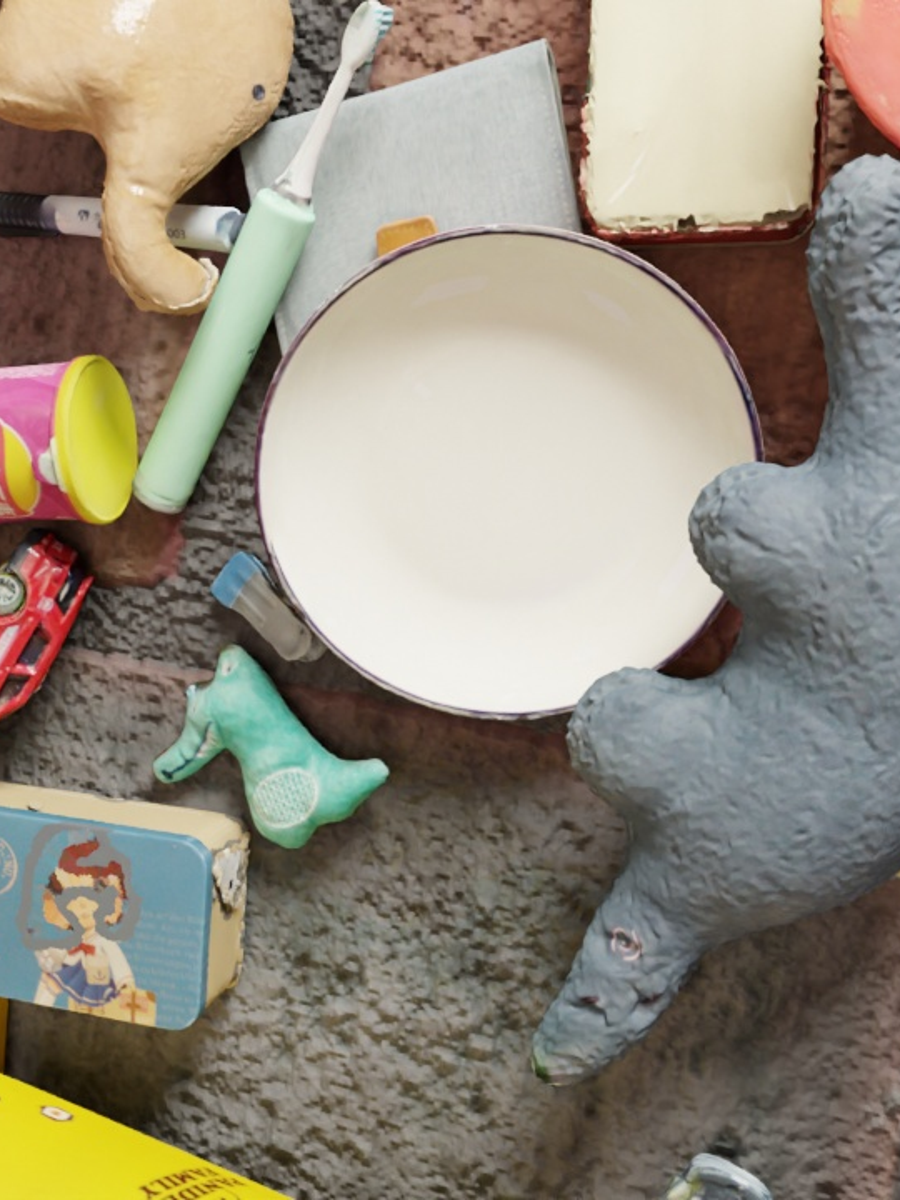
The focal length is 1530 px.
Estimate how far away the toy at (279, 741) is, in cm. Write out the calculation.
Endpoints: (188, 687), (349, 817)
True size: about 9.0 cm
Size in pixels = sqrt((349 - 188)^2 + (817 - 687)^2) = 207 px
Depth = focal length * true size / size in pixels = 1530 * 9.0 / 207 = 66.5 cm
